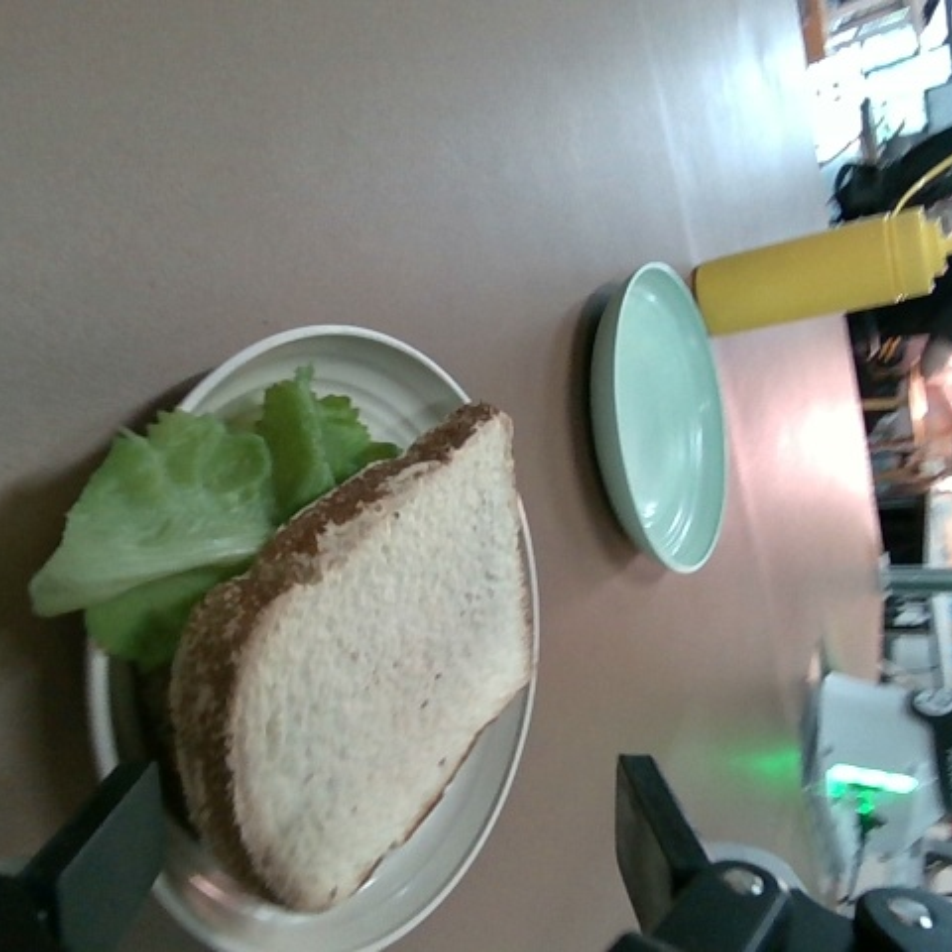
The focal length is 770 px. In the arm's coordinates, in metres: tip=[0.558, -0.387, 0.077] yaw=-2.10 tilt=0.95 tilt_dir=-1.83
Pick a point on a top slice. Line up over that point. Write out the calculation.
Top slice: at (365, 653)
Spot straight below the gripper: (297, 757)
Offset right in the image ≈ 0.023 m
Offset up in the image ≈ 0.022 m
Image right, in the arm's axes = (cos(yaw), sin(yaw)) = (cos(-2.10), sin(-2.10)) = (-0.505, -0.863)
Image up, in the arm's axes = (-sin(yaw), cos(yaw)) = (0.863, -0.505)
Move = offset right × image right + offset up × image up = 0.023 × (-0.505, -0.863) + 0.022 × (0.863, -0.505) = (0.007, -0.031) m
Target = tip + move = (0.558, -0.387) + (0.007, -0.031) = (0.565, -0.418) m
Distance to move = √(0.007² + (-0.031)²) = 0.032 m
Lined up to begin with (within 0.02 m)? 0.032 ≥ 0.02, so no
